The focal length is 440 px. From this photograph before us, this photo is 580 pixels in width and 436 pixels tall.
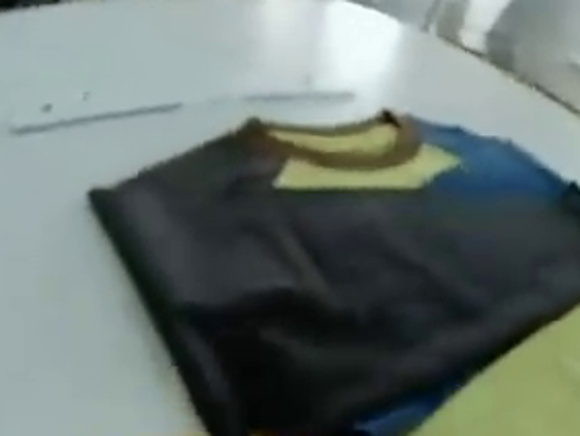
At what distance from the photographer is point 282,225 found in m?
0.20

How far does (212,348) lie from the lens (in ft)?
0.45

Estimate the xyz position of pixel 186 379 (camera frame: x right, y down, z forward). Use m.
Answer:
(-0.032, 0.051, 0.128)

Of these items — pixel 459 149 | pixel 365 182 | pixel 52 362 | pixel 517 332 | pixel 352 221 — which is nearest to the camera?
pixel 52 362

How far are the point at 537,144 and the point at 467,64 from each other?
11.69 inches

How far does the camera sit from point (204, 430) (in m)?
0.12

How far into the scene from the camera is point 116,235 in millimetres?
177

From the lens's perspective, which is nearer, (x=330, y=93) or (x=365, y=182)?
(x=365, y=182)

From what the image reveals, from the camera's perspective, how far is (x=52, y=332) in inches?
5.32

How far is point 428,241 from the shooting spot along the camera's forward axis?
21.0 centimetres

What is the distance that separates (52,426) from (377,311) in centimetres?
12.3

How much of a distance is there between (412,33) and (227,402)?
2.636 ft

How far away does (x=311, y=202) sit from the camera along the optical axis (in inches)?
8.70

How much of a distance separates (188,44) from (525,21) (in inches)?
136.44

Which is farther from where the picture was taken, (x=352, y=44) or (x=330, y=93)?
(x=352, y=44)

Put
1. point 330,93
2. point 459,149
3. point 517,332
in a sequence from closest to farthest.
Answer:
point 517,332, point 459,149, point 330,93

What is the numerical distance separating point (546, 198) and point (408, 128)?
0.384ft

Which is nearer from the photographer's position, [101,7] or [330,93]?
[330,93]

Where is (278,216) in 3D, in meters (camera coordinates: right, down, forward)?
(-0.005, -0.001, 0.206)

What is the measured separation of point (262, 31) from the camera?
54.9 cm

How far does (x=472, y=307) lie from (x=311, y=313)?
74mm

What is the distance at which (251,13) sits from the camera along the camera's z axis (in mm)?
658

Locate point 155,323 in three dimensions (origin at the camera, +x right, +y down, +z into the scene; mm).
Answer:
(-47, 37, 145)
